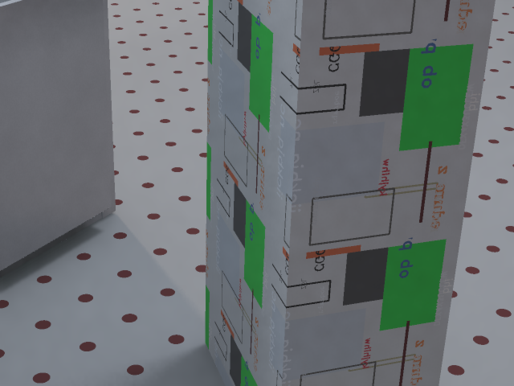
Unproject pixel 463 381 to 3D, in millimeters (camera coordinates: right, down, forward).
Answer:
(87, 80, 403)

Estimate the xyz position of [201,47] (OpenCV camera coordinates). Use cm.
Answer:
(-4.7, -12.1, 79.2)

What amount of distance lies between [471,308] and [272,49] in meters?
0.216

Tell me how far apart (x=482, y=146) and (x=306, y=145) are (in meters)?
0.372

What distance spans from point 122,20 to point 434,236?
1.959 ft

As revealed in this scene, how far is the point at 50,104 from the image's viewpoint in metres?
0.441

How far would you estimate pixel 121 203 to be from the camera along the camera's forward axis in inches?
21.21

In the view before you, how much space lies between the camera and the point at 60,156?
0.457 m

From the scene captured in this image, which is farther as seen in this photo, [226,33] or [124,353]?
[124,353]

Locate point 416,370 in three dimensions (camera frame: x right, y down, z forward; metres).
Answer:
(0.056, 0.062, 0.335)

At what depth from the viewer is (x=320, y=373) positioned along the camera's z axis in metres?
0.321

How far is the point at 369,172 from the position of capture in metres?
0.291

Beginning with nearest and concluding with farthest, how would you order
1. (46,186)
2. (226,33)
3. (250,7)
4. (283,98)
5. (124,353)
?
(283,98) → (250,7) → (226,33) → (124,353) → (46,186)

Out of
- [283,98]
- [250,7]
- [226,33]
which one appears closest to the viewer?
[283,98]

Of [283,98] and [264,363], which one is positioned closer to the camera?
[283,98]

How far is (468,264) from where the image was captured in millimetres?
490

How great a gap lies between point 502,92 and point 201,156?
256mm

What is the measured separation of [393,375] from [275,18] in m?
0.133

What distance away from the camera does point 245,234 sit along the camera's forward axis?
0.340 m

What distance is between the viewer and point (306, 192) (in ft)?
0.943

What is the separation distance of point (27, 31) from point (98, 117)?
69mm

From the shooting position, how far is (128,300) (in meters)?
0.450

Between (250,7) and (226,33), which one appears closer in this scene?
(250,7)
